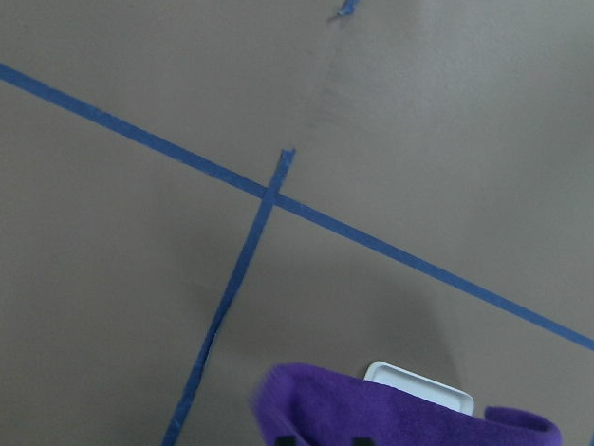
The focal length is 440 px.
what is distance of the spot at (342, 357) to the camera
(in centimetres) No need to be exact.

36 cm

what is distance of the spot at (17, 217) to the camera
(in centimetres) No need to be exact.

29 cm

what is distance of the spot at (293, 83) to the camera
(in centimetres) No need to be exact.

34 cm

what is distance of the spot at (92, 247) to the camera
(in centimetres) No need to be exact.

30 cm

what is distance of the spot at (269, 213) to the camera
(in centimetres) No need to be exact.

34 cm

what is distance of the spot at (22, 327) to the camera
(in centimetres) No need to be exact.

29 cm

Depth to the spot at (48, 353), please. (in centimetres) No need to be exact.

30 cm

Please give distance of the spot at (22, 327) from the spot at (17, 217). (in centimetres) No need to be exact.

7 cm

